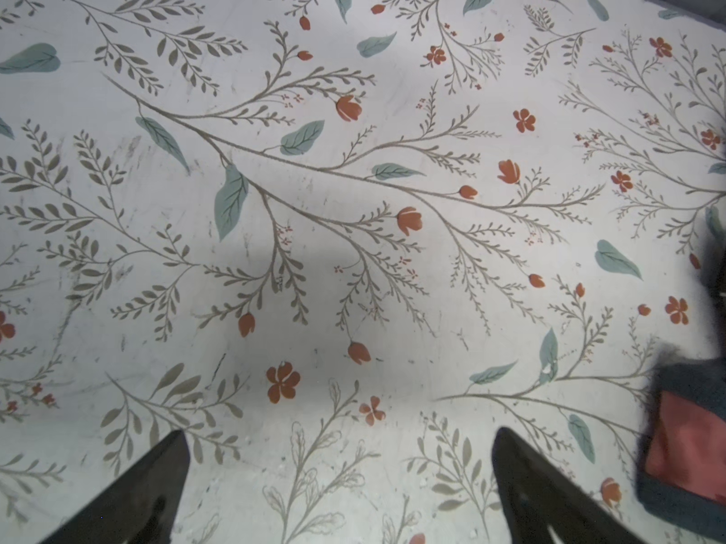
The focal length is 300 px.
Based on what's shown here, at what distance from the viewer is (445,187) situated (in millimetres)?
186

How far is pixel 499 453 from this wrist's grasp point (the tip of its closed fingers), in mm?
48

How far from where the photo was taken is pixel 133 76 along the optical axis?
16.1 cm

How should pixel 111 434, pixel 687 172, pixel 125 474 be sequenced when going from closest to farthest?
1. pixel 125 474
2. pixel 111 434
3. pixel 687 172

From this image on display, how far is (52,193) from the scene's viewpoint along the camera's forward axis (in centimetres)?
13.9

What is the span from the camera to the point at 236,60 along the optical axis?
176 mm

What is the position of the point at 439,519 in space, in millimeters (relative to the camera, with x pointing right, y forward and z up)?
(35, 145, -108)

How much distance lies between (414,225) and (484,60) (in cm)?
12.8

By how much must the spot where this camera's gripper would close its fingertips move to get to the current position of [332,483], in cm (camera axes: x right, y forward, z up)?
(-0.6, 4.5, -3.9)

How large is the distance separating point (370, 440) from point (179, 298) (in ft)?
0.368

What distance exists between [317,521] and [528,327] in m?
0.140

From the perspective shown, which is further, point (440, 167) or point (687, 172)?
point (687, 172)

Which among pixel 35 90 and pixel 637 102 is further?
pixel 637 102

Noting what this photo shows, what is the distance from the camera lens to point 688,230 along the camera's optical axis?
21.6cm

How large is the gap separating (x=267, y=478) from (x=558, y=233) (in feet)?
0.665

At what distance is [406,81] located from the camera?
0.198 m

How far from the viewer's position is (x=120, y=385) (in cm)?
12.9

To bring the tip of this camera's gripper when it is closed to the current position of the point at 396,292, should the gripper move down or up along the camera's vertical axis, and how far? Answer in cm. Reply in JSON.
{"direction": "up", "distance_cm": 4.1}

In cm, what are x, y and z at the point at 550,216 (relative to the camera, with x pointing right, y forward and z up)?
(11.4, 19.7, 3.2)

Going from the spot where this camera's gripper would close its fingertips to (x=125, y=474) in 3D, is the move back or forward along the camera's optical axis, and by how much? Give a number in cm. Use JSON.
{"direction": "back", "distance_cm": 2.4}

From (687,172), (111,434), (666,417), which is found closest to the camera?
(111,434)

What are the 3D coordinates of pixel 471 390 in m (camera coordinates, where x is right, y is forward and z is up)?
(0.055, 0.162, -0.057)

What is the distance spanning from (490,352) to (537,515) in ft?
0.315

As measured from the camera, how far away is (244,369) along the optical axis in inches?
5.55

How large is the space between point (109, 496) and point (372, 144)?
0.178m

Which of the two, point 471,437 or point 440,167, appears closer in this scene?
point 471,437

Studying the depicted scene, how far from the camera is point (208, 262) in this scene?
0.148 metres
